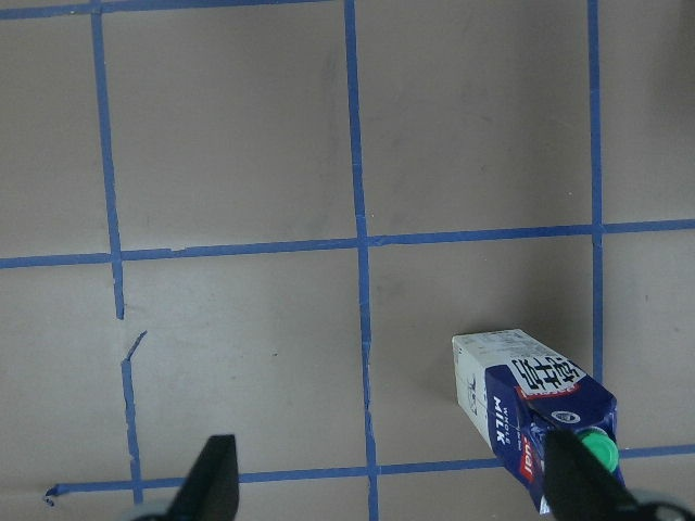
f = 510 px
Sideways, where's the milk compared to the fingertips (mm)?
right 118 millimetres
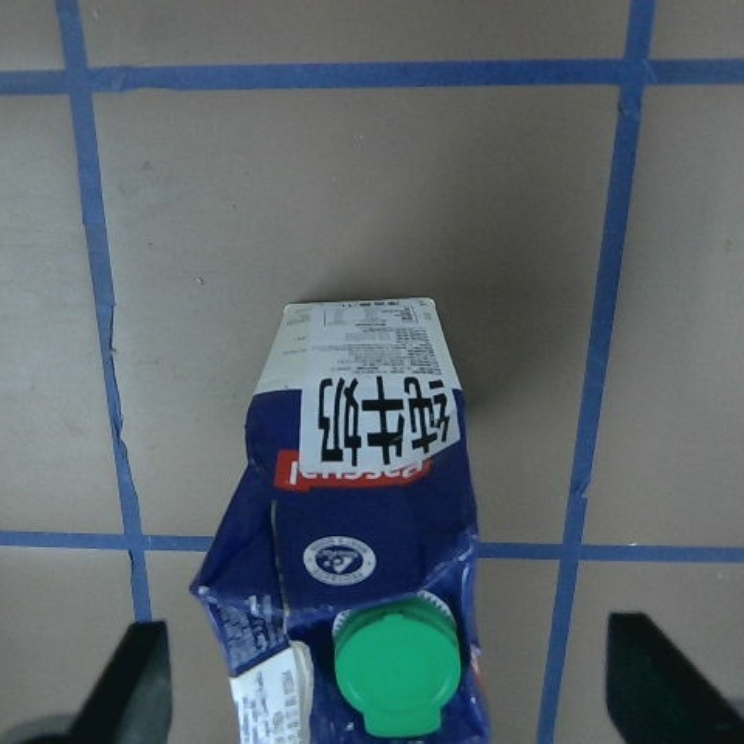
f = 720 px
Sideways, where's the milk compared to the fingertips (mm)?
left 2 millimetres
